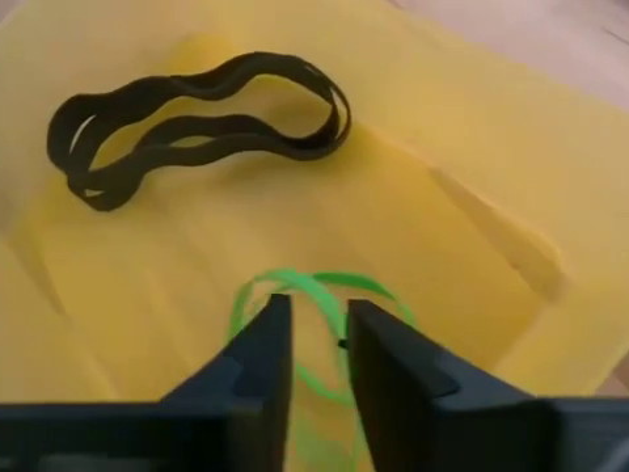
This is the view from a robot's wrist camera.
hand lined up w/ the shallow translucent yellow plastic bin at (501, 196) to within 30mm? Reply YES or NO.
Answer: NO.
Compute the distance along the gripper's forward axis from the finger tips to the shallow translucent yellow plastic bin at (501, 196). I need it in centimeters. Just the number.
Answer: 7.0
